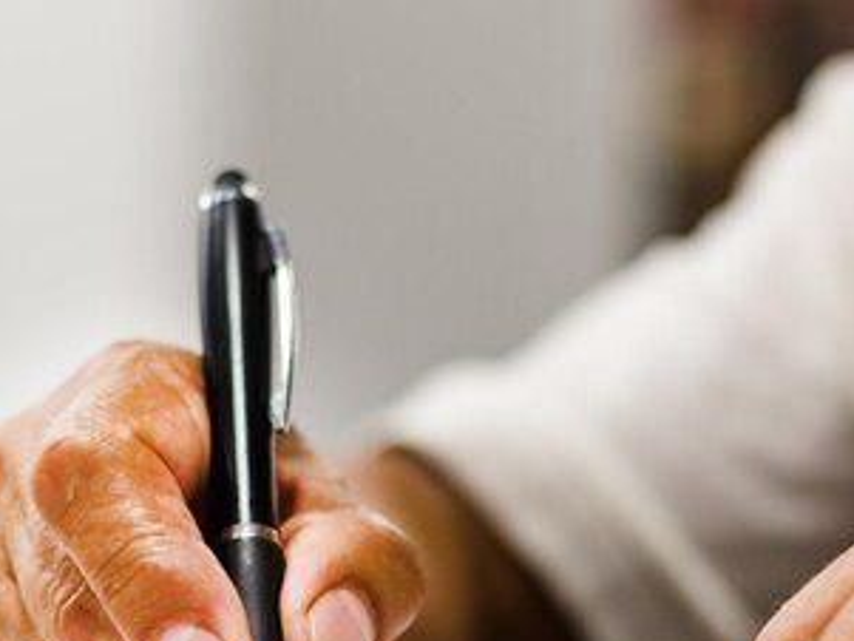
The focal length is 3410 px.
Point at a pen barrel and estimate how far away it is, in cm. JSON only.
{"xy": [239, 358], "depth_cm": 67.1}
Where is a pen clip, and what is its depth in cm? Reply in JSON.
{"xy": [282, 327], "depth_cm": 67.9}
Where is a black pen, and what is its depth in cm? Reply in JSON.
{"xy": [251, 455], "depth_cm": 65.0}
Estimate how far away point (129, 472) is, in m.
0.634
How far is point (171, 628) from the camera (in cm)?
59.6
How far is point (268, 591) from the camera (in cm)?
61.5
